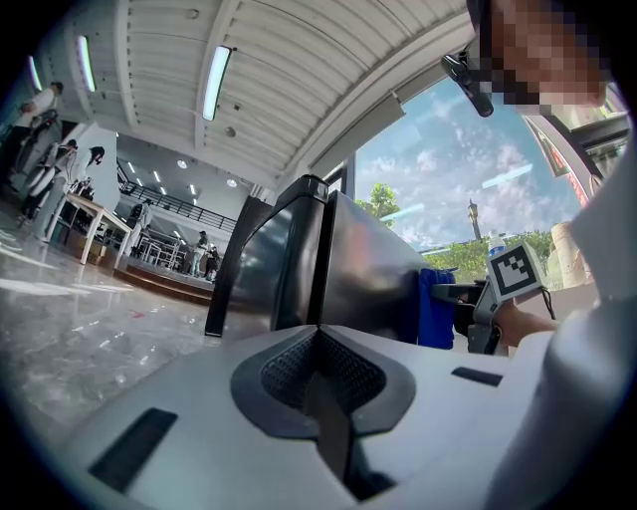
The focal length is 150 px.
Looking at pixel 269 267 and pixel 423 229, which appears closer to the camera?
pixel 269 267

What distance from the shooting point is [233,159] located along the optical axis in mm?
2871

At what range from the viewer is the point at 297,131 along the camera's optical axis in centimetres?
224.7

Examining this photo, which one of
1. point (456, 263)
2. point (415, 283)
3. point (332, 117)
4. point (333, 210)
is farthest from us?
point (332, 117)

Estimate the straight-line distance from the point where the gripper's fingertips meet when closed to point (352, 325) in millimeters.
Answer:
54

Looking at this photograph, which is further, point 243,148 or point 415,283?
point 243,148

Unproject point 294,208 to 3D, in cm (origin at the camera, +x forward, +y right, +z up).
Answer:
(14.7, -2.2, 4.4)

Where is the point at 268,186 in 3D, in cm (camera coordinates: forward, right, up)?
(337.7, -116.4, 159.0)

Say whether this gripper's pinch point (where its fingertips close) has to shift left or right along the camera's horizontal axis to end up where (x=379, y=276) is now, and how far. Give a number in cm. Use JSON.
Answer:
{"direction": "right", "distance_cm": 7.4}

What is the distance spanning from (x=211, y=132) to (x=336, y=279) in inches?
152.37

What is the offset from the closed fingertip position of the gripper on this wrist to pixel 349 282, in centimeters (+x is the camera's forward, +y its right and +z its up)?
(4.2, 2.6, 2.2)

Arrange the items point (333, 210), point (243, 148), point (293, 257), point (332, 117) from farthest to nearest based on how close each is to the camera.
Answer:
point (243, 148) > point (332, 117) > point (333, 210) > point (293, 257)

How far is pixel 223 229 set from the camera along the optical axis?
306.42 inches

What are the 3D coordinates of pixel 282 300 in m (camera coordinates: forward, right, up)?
(0.116, -0.027, -0.038)

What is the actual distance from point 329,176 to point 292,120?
4.418ft

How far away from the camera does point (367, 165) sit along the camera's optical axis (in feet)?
4.99

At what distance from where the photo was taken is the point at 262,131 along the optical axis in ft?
7.44

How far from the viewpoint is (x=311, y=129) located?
2189 millimetres

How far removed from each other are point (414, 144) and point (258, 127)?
8.487 feet

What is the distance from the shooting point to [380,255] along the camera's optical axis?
0.641 feet

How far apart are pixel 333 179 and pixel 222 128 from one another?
251.2 cm

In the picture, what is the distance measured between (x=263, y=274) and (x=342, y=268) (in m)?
0.09

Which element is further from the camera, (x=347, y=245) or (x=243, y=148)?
(x=243, y=148)

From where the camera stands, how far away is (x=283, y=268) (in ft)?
0.41

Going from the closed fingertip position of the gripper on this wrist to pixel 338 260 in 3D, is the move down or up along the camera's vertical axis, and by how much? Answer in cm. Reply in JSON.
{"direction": "up", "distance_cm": 4.6}

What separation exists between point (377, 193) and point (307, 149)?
1.80 m

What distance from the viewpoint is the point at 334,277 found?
0.14 m
